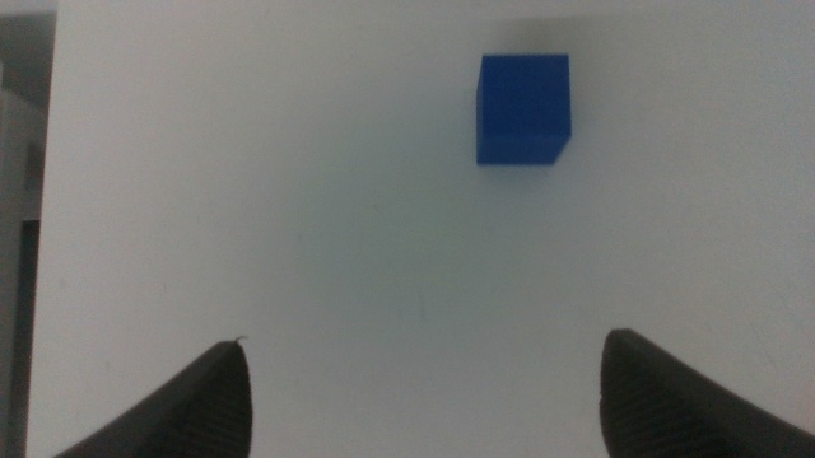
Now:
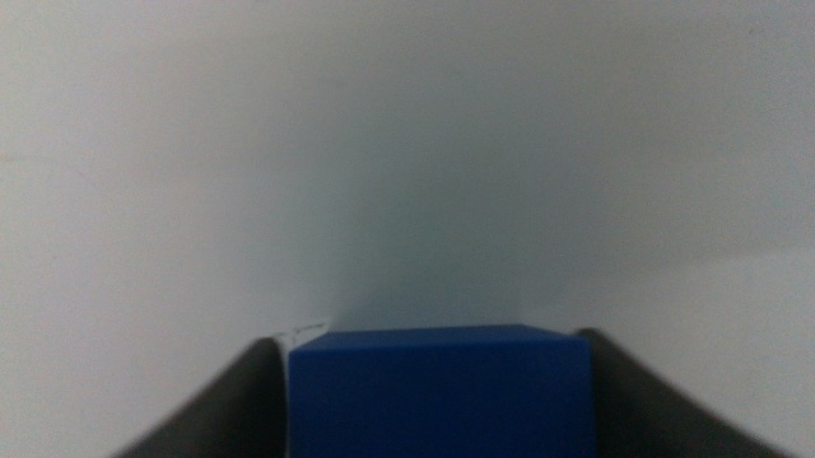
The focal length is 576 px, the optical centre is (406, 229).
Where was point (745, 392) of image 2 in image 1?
[640, 118]
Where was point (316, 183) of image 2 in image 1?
[467, 34]
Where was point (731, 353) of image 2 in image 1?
[635, 103]
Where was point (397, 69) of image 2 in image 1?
out of view
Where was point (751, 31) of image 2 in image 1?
out of view
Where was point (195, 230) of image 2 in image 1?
[419, 51]
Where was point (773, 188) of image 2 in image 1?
[657, 41]
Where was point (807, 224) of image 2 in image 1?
[672, 56]
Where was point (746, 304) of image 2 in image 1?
[643, 85]
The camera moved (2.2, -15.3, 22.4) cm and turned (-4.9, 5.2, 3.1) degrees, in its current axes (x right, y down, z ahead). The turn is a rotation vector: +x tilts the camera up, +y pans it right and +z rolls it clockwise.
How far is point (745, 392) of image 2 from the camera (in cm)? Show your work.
Match in image 1: (640, 118)
Lens distortion: small
Without the rotation = (640, 118) rotated by (4.9, -5.2, -3.1) degrees = (578, 59)
Parallax in y = 59 − 392 = -333 px
Pixels from centre = 59 − 229 = -170 px
Depth = (focal length × move down − pixels from centre × move ahead) ÷ parallax = (576 × (-15.3) − (-170) × 22.4) ÷ (-333) = (-8812.8 − (-3808)) ÷ (-333) = -5004.8 ÷ (-333) = 15.0 cm
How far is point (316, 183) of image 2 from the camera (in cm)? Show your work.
Match in image 1: (467, 34)
Lens distortion: small
Without the rotation = (467, 34) rotated by (4.9, -5.2, -3.1) degrees = (403, -23)
Parallax in y = -23 − 183 = -206 px
Pixels from centre = -23 − 229 = -252 px
Depth = (focal length × move down − pixels from centre × move ahead) ÷ parallax = (576 × (-15.3) − (-252) × 22.4) ÷ (-206) = (-8812.8 − (-5644.8)) ÷ (-206) = -3168 ÷ (-206) = 15.4 cm
